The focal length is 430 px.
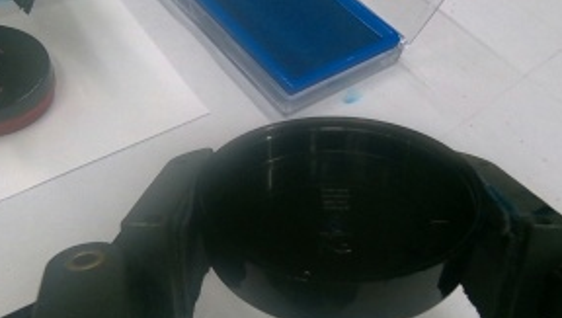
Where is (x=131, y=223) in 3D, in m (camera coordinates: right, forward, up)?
(-0.025, 0.071, -0.011)

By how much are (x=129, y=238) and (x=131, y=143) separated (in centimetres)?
12.1

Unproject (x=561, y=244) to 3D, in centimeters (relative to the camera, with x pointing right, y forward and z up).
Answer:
(4.7, 6.9, -1.4)

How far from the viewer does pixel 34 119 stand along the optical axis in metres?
0.180

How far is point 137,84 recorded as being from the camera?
8.02 inches

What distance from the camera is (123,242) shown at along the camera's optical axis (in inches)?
2.77

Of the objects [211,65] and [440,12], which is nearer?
[211,65]

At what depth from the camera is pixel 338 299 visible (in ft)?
0.226

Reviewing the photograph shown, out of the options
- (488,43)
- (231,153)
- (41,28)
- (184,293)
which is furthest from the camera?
(488,43)

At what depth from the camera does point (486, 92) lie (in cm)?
24.5

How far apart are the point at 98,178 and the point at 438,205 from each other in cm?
13.2

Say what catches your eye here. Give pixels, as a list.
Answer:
- black round cap (338, 219)

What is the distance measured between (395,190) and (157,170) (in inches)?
4.20

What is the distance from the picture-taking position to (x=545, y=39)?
0.957ft

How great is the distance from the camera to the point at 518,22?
0.300 m

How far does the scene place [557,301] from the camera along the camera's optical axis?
0.227 ft

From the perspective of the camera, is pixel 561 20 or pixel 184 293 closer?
pixel 184 293

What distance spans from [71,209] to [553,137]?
0.800 ft
